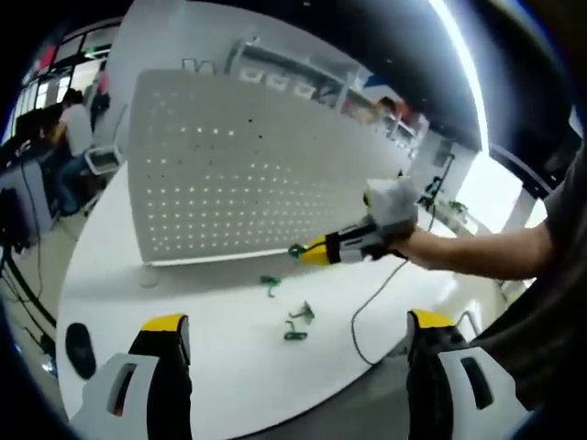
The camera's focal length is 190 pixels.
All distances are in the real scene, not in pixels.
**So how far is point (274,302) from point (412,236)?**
~0.289m

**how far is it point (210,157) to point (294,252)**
~0.205m

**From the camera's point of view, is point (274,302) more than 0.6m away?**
nope

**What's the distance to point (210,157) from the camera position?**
~0.279m

